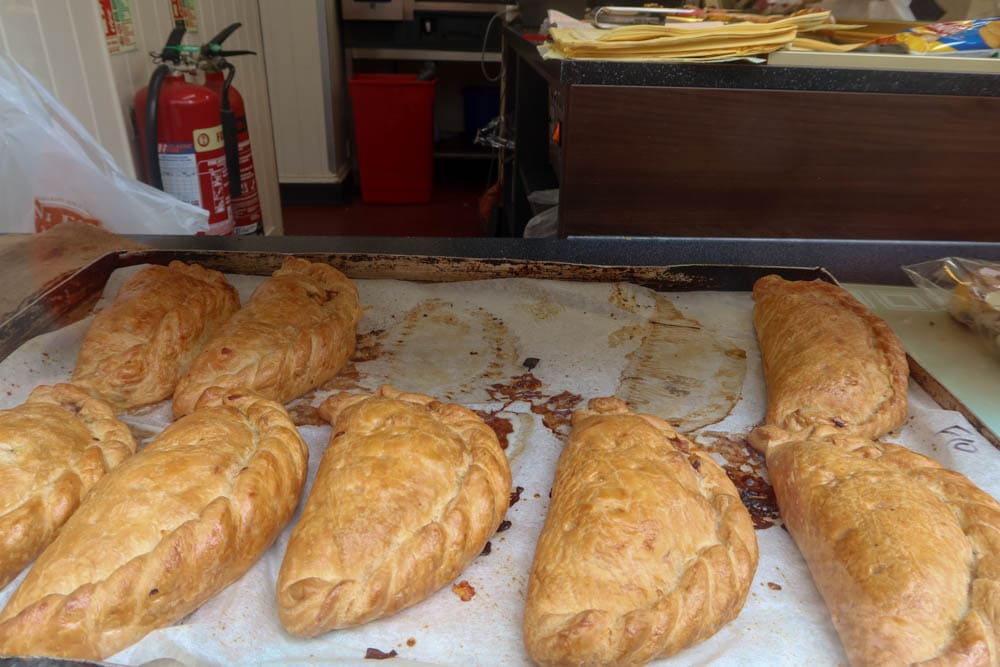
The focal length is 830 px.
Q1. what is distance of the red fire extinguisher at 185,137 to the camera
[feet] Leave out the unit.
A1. 5.9

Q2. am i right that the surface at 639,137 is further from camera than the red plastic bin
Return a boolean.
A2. False

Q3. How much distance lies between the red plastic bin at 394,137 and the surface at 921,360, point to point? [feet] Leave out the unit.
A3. 10.4

